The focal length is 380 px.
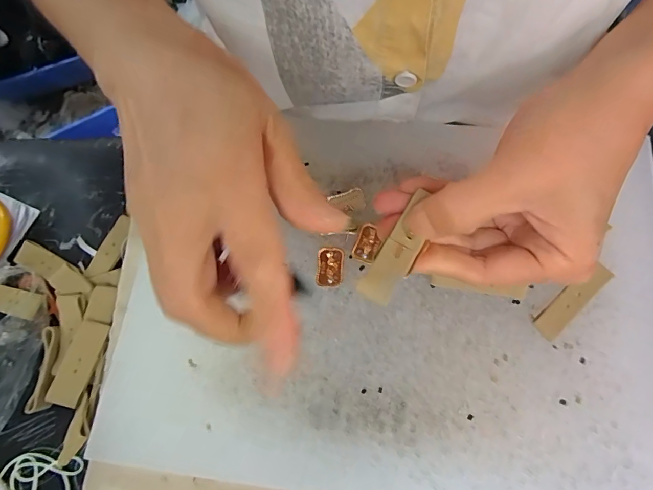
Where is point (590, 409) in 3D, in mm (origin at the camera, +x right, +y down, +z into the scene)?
(157, 98, 211)

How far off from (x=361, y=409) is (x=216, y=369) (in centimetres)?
9.8

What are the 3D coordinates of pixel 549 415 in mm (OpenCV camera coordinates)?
(134, 102, 215)

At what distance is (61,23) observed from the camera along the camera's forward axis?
0.216 meters

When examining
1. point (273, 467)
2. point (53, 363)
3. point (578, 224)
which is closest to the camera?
point (578, 224)

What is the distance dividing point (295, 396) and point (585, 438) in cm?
17.4

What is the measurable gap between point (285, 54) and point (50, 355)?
0.910ft

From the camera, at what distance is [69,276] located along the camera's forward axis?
31.6 centimetres

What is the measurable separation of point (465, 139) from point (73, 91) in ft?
5.519

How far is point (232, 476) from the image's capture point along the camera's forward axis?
0.762 feet

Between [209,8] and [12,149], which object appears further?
[12,149]

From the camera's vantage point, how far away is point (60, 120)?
4.727 ft

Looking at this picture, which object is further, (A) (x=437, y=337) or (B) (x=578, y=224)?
(A) (x=437, y=337)

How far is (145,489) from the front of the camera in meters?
0.261

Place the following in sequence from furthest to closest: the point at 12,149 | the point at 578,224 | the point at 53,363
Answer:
the point at 12,149
the point at 53,363
the point at 578,224

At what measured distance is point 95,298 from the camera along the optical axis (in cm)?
30.9

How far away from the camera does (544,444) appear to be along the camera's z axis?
0.697 feet

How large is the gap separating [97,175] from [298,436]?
0.294 metres

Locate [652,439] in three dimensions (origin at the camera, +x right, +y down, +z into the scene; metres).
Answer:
(0.187, 0.111, 0.200)

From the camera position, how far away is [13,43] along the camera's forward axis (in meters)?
1.343

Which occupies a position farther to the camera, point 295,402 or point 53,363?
point 53,363

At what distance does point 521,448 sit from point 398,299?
112mm

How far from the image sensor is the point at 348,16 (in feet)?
0.632
